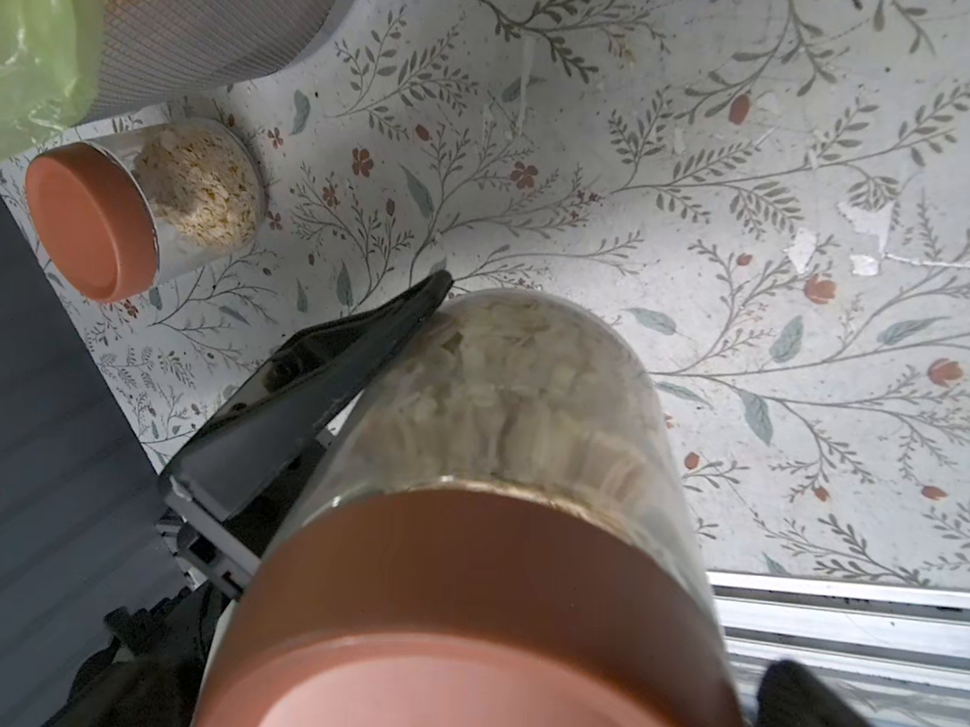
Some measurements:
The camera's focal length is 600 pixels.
Is the gripper's horizontal pixel coordinate smaller or larger than the jar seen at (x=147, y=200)'s, when x is measured from the right edge of the camera image?
smaller
If the camera were rotated 180 degrees about its viewing axis, would the lid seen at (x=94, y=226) appear to the left of the gripper?
no
